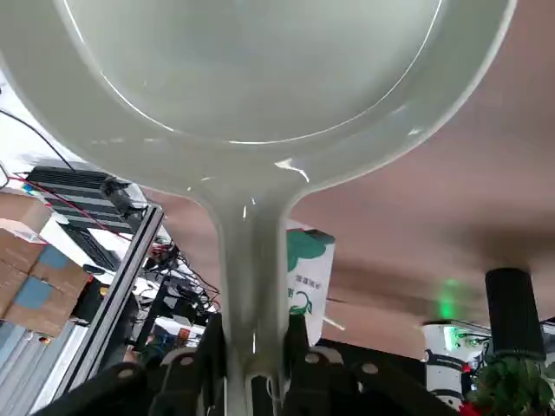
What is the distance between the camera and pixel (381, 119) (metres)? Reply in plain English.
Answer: Around 0.16 meters.
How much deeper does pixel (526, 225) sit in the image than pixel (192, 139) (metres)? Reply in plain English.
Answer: I'd say 0.46 meters.
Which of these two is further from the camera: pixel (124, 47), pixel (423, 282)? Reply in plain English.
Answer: Pixel (423, 282) is the more distant one.
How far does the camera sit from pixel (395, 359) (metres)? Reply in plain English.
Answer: 1.80 meters or so.
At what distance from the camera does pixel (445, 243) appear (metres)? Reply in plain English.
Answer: I'd estimate 0.76 meters.
